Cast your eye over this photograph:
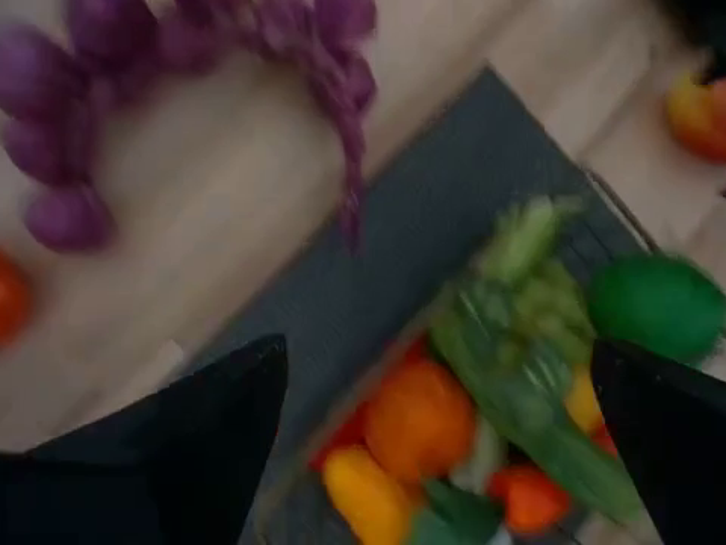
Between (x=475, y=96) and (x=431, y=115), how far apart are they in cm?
4.4

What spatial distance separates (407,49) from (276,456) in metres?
0.336

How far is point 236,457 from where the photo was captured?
81 mm

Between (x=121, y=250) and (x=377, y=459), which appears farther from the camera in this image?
(x=121, y=250)

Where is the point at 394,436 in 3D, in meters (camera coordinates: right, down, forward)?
(0.020, 0.101, 0.300)

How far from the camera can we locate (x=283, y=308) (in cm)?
37.5

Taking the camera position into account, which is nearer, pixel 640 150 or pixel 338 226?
pixel 338 226

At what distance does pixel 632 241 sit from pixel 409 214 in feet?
0.719

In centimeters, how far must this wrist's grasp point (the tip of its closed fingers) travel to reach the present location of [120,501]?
7.1

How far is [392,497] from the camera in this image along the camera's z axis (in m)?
0.309

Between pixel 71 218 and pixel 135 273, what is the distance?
0.063 m

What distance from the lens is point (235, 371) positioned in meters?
0.085

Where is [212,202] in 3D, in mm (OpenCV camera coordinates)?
(-109, -51, 367)

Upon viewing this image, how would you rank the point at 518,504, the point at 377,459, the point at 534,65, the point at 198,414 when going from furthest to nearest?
the point at 534,65, the point at 377,459, the point at 518,504, the point at 198,414

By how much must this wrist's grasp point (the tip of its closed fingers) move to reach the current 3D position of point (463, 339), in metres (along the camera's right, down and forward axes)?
(0.043, 0.021, 0.187)

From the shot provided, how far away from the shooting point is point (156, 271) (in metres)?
0.359

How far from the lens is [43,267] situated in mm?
345

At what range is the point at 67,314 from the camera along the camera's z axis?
1.141 feet

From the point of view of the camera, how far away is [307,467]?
0.377 metres

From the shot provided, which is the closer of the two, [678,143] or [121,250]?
[121,250]

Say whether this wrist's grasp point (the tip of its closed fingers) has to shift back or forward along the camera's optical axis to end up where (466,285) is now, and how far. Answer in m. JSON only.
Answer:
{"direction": "forward", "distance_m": 0.195}

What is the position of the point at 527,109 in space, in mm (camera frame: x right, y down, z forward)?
(144, -142, 417)

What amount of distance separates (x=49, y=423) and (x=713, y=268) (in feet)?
1.903

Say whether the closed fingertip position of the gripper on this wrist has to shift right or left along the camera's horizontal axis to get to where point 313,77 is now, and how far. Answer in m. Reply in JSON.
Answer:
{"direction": "left", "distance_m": 0.051}

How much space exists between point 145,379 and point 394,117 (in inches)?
10.64

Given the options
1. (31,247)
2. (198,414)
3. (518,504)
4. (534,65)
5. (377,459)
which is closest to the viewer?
(198,414)

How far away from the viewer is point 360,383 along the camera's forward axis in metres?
0.386
